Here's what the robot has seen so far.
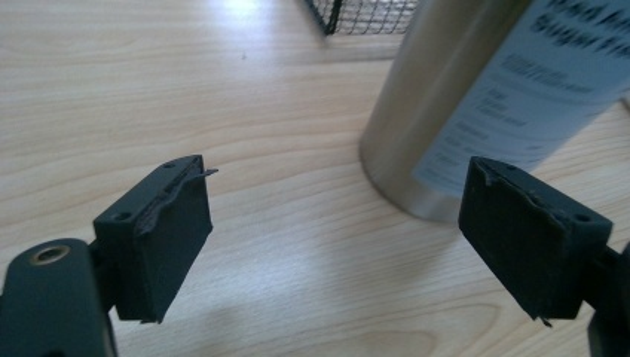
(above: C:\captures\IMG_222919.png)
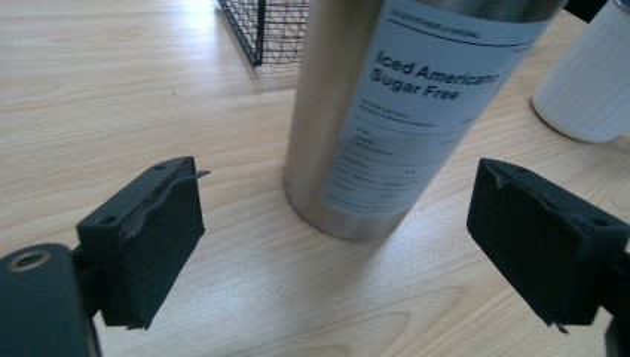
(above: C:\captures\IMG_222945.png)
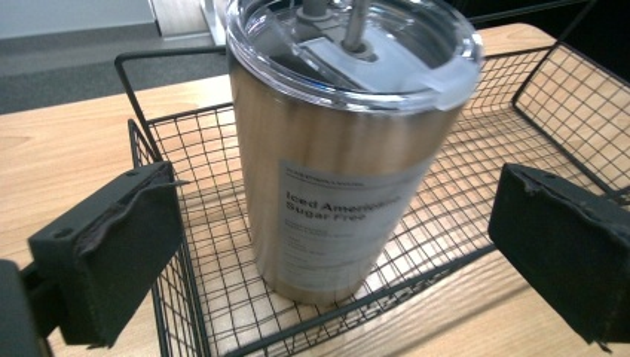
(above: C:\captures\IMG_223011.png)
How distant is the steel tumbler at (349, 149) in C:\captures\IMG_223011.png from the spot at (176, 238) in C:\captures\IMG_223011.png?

Looks like 54 millimeters.

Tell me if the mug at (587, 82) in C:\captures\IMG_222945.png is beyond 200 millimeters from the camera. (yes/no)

yes

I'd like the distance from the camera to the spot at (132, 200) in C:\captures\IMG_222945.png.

Approximately 72 millimeters.

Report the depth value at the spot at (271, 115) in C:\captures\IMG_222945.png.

That's 253 millimeters.

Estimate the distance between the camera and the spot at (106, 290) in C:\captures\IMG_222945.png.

I'd estimate 67 millimeters.

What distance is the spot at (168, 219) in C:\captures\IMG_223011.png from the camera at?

82 millimeters or so.

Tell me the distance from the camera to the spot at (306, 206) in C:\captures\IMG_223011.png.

Looks like 120 millimeters.

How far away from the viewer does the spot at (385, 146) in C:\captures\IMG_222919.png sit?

Close to 166 millimeters.

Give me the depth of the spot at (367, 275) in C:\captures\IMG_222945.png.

Depth: 185 millimeters.

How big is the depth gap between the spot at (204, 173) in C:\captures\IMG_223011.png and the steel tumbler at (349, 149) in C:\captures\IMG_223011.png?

My estimate is 175 millimeters.

